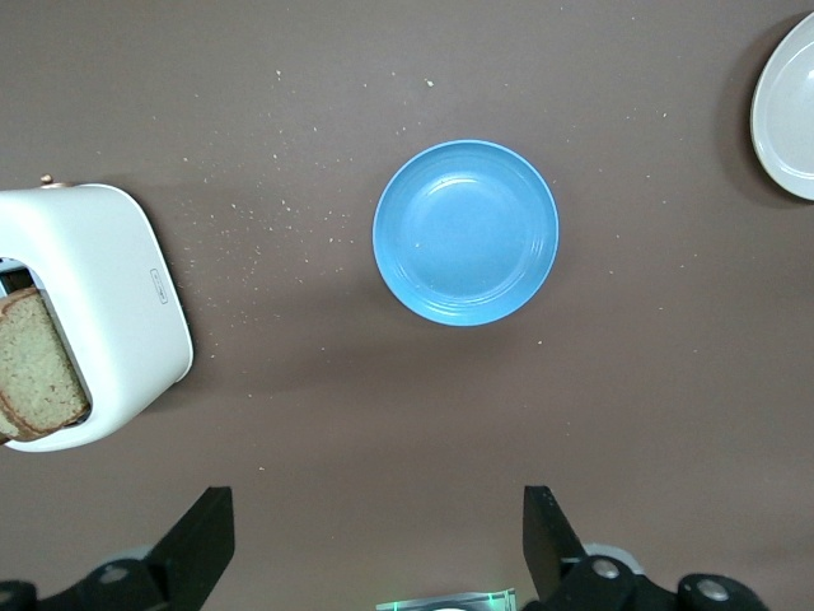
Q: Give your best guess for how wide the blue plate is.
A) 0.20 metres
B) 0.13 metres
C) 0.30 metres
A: A
